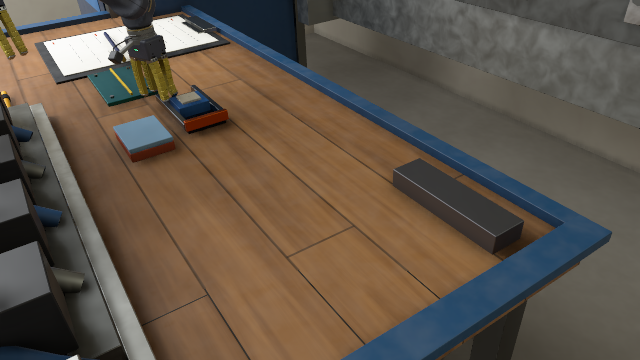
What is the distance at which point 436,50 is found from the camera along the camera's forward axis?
174.2cm

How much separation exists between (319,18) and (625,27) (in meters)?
1.288

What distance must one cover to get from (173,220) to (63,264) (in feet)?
0.705

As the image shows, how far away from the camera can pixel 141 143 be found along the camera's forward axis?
3.586ft

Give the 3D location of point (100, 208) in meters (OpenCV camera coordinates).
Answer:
(-0.427, 0.055, 0.953)

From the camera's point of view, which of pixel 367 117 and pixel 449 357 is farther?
pixel 449 357

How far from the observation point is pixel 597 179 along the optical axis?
2446mm

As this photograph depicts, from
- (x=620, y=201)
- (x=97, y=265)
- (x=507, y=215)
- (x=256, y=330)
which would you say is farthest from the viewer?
(x=620, y=201)

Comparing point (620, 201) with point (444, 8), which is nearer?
point (444, 8)

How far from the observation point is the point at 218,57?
163.7 cm

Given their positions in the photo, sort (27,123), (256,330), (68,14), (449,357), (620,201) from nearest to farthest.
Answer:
(256,330)
(27,123)
(449,357)
(620,201)
(68,14)

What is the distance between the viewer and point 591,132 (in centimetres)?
262.1

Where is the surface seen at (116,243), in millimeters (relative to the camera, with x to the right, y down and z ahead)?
(-358, 112, 864)

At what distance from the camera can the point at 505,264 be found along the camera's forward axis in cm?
75.0

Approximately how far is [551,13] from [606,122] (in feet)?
4.899

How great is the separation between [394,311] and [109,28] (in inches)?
68.67

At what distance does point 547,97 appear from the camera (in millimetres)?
2772

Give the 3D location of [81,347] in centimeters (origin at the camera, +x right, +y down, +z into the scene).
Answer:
(-29.6, 20.8, 60.9)

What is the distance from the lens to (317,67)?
3868 millimetres

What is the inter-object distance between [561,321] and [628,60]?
960mm

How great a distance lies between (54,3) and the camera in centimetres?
335.3

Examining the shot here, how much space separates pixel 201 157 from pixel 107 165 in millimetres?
207

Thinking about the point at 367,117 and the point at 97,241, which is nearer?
the point at 97,241
